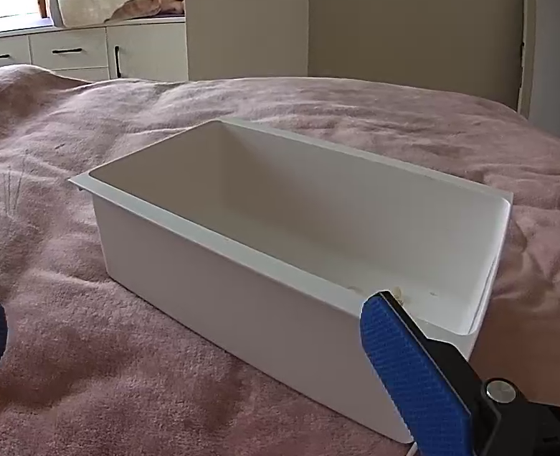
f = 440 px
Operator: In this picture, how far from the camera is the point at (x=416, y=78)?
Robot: The point at (x=416, y=78) sits about 142.0 cm away.
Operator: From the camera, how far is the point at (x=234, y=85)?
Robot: Close to 79.4 cm.
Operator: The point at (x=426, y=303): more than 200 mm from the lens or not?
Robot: yes
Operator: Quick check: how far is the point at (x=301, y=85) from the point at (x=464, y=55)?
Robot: Straight line: 91.2 cm.
